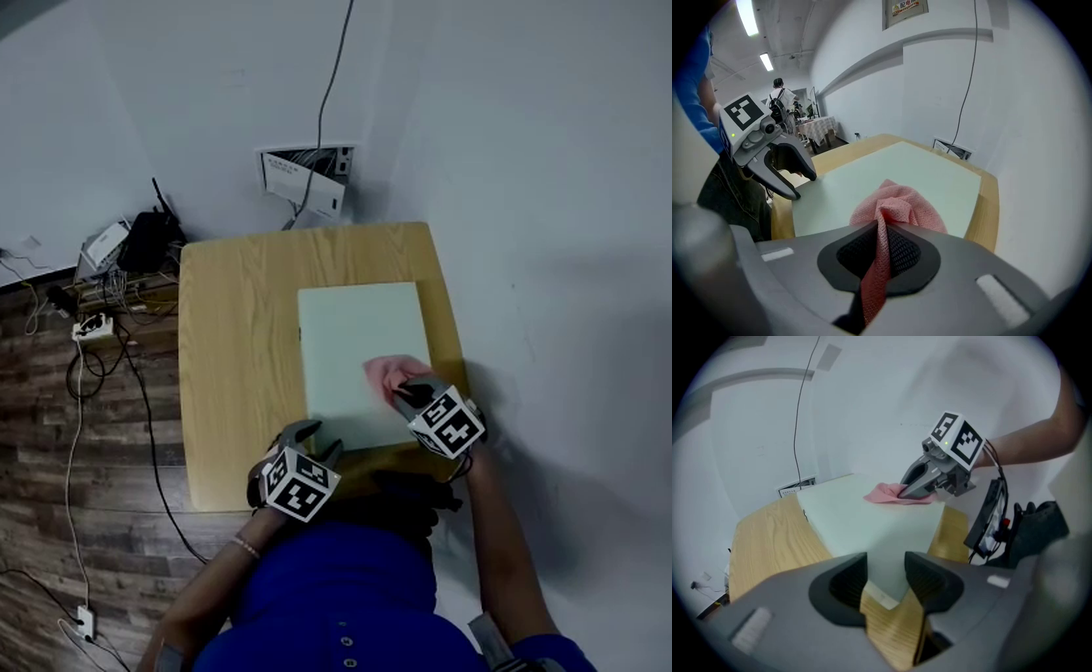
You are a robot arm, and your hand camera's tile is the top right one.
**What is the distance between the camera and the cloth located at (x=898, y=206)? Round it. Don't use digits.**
Eleven centimetres

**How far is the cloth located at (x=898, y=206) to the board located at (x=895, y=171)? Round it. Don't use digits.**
Nine centimetres

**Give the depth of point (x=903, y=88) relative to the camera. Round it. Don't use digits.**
Sixty-nine centimetres

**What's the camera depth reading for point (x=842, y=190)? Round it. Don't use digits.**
Fifteen centimetres

